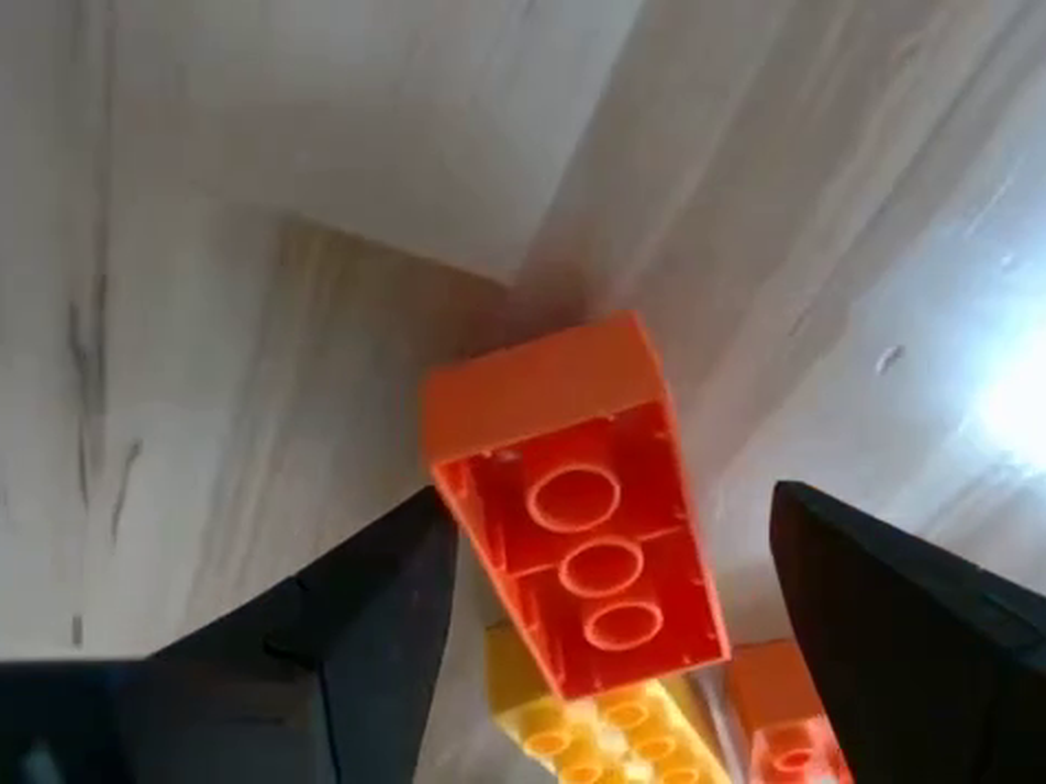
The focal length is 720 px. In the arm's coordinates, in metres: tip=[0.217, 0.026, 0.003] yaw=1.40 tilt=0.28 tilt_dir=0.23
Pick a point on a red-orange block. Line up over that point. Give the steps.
Red-orange block: pixel (574, 532)
Going straight down, the gripper lands at: (621, 511)
Error right in the image ≈ -0.008 m
Error up in the image ≈ 0.006 m (as if seen from straight overhead; perspective puts the point's pixel below the landing spot)
Image right, in the arm's axes = (cos(yaw), sin(yaw)) = (cos(1.40), sin(1.40)) = (0.170, 0.985)
Image up, in the arm's axes = (-sin(yaw), cos(yaw)) = (-0.985, 0.170)
Move = error right × image right + error up × image up = -0.008 × (0.170, 0.985) + 0.006 × (-0.985, 0.170) = (-0.007, -0.007) m
Target = tip + move = (0.217, 0.026) + (-0.007, -0.007) = (0.210, 0.019) m
Distance to move = √((-0.007)² + (-0.007)²) = 0.010 m
Lined up already (within 0.02 m)? 0.010 < 0.02, so yes
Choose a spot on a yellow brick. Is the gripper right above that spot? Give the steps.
Yellow brick: pixel (596, 730)
Going straight down, the gripper lands at: (621, 511)
Error right in the image ≈ -0.001 m
Error up in the image ≈ -0.060 m
Image right, in the arm's axes = (cos(yaw), sin(yaw)) = (cos(1.40), sin(1.40)) = (0.170, 0.985)
Image up, in the arm's axes = (-sin(yaw), cos(yaw)) = (-0.985, 0.170)
Move = error right × image right + error up × image up = -0.001 × (0.170, 0.985) + (-0.060) × (-0.985, 0.170) = (0.059, -0.011) m
Target = tip + move = (0.217, 0.026) + (0.059, -0.011) = (0.276, 0.015) m
Distance to move = √(0.059² + (-0.011)²) = 0.060 m
Lined up (within 0.02 m)? 0.060 ≥ 0.02, so no
